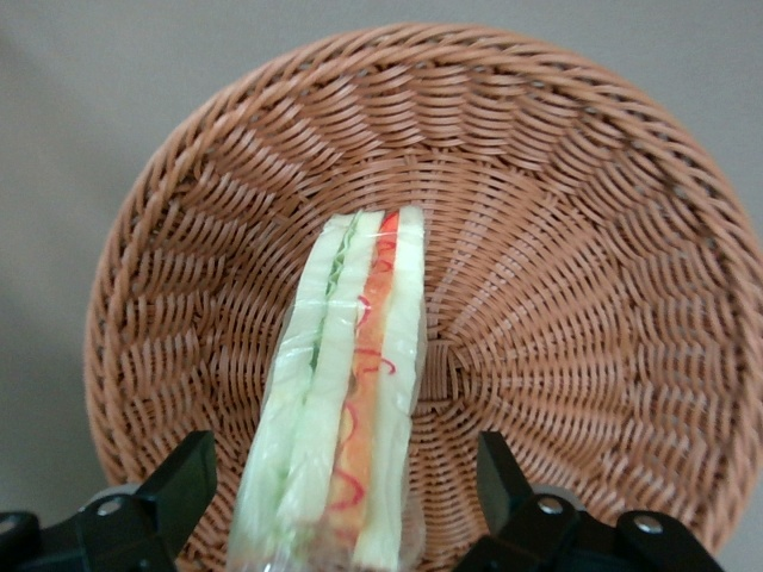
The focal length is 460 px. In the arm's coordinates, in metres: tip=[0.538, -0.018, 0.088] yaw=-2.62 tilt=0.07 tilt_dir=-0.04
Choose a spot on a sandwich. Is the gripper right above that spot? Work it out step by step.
Sandwich: at (359, 359)
Where the gripper would land: (350, 440)
Error right in the picture ≈ 0.004 m
Error up in the picture ≈ 0.030 m
Picture right, in the arm's axes = (cos(yaw), sin(yaw)) = (cos(-2.62), sin(-2.62)) = (-0.867, -0.498)
Picture up, in the arm's axes = (-sin(yaw), cos(yaw)) = (0.498, -0.867)
Move = error right · picture right + error up · picture up = 0.004 · (-0.867, -0.498) + 0.030 · (0.498, -0.867) = (0.011, -0.028) m
Goal = tip + move = (0.538, -0.018) + (0.011, -0.028) = (0.549, -0.046) m
Length of the move = √(0.011² + (-0.028)²) = 0.030 m
Lined up (within 0.02 m)? 0.030 ≥ 0.02, so no
